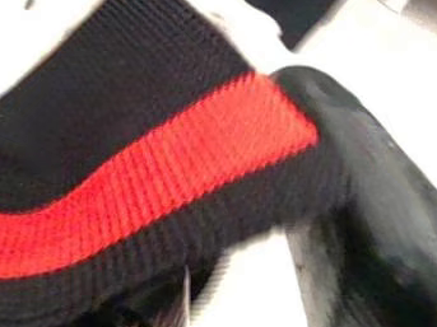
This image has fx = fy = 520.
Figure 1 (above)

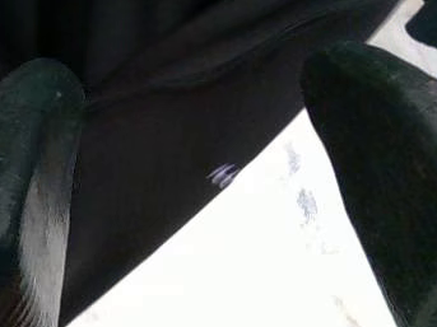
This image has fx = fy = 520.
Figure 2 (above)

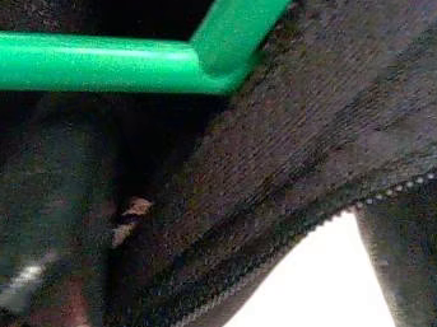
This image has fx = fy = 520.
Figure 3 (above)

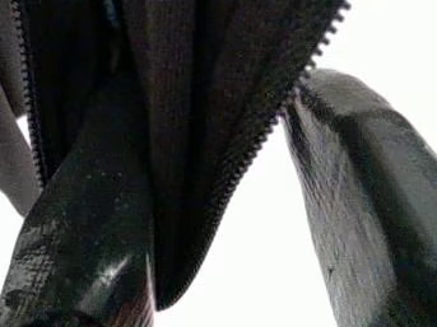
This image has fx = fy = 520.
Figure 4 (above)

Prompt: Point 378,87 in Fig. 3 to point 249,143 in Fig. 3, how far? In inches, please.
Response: 0.7

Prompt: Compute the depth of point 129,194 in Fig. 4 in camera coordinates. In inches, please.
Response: 2.5

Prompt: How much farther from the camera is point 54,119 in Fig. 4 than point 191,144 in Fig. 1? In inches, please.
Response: 1.0

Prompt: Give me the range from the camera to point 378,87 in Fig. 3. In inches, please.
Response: 2.5

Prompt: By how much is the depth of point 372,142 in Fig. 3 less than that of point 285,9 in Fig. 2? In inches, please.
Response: 2.0

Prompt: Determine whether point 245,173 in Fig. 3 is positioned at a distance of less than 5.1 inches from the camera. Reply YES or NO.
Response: YES

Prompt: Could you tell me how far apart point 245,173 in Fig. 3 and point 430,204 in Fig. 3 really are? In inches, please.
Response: 0.9

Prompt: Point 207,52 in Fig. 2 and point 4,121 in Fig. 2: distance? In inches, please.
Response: 2.5

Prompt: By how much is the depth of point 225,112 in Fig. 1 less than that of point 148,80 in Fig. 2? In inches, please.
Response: 2.5

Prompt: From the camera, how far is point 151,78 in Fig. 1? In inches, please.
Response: 2.6

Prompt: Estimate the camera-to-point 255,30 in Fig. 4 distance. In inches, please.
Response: 2.4

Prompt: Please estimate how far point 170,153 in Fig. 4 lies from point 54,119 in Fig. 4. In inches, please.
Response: 1.1

